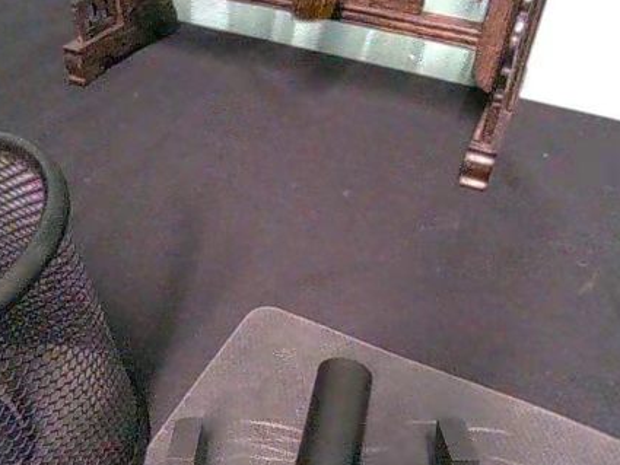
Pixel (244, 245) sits 10.1 inches from the camera.
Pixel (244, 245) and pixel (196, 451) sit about 4.5 inches from each other.
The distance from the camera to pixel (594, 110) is 13.4 inches.
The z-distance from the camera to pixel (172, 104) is 13.7 inches.
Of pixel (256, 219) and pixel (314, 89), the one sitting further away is pixel (314, 89).
